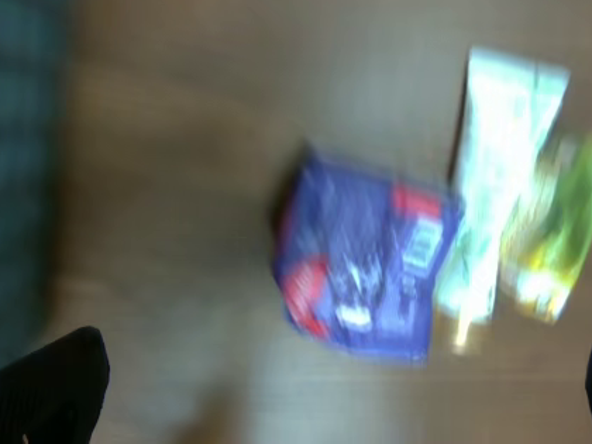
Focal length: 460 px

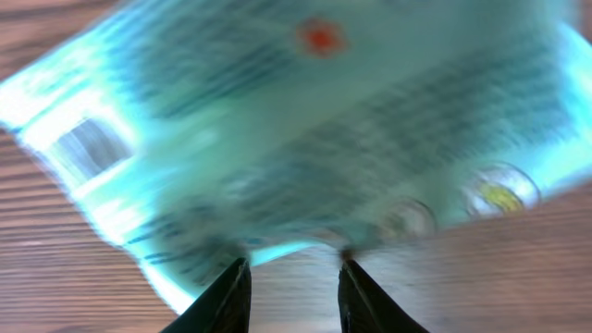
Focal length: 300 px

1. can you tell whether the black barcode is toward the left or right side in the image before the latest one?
right
